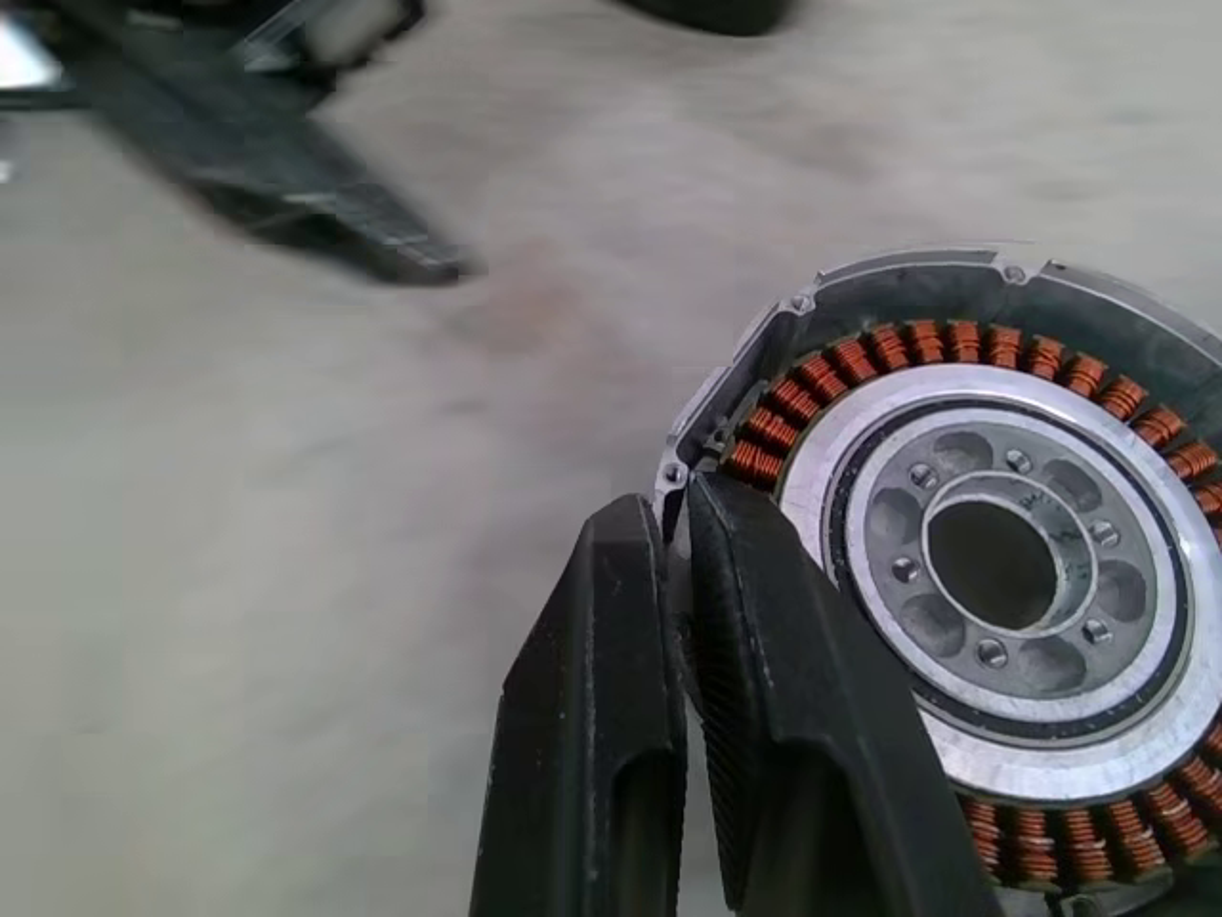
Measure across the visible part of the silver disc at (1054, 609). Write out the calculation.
True span ≈ 5.7 cm
Edges: (904, 372), (1158, 774)
Span in pixels = √((1158 - 904)² + (774 - 372)²) = 476 px
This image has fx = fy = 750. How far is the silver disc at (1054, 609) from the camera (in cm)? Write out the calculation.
Distance from the camera = focal length · true span / span in pixels = 750 · 5.7 / 476 = 9.0 cm
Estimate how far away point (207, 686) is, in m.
0.116
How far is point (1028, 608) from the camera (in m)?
0.095
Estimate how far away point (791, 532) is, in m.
0.080
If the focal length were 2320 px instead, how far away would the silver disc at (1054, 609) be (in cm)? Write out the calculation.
Distance from the camera = focal length · true span / span in pixels = 2320 · 5.7 / 476 = 27.8 cm
